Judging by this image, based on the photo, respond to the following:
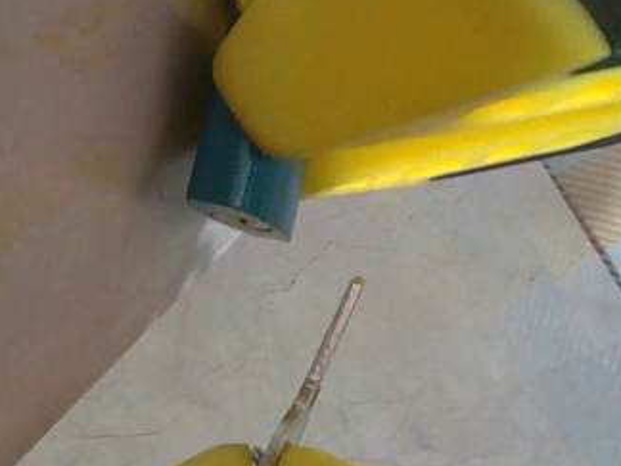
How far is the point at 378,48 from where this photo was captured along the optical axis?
76mm

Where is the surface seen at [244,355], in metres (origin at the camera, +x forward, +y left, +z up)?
(0.296, 0.026, -0.048)

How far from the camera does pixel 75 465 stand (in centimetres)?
22.0

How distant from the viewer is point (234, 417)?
0.907 feet

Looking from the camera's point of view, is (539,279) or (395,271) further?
(539,279)

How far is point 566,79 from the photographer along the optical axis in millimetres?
71

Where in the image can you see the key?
(322,357)

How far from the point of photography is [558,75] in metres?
0.07

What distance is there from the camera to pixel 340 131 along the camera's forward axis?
81 millimetres

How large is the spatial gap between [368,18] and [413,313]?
342 millimetres

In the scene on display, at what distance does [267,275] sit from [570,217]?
0.45 metres

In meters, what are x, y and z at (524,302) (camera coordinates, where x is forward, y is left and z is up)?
(0.528, -0.146, -0.047)

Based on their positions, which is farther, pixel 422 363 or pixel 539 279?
pixel 539 279

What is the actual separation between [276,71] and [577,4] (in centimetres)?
3.1

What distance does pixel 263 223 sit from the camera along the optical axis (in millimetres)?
98

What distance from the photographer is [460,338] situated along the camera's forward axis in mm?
433

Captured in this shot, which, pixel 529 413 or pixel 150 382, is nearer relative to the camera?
pixel 150 382

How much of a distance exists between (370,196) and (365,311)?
0.09 m

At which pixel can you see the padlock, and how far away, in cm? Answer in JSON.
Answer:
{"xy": [248, 188], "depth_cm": 9.1}
